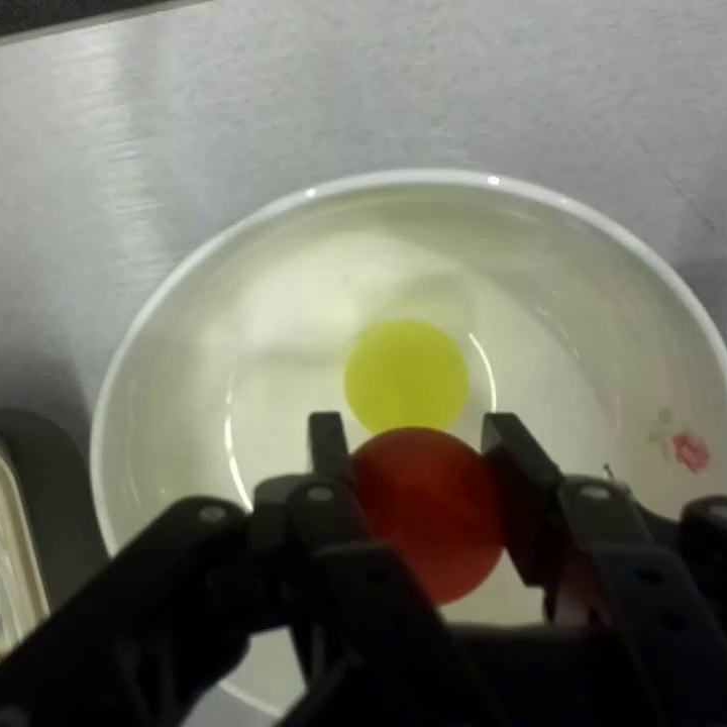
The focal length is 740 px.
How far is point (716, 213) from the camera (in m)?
0.249
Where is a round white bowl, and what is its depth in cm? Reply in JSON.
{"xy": [163, 404], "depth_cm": 24.7}
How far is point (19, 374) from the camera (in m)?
0.293
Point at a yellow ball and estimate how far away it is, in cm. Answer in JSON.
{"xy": [402, 368], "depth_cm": 24.1}
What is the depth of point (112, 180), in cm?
26.3
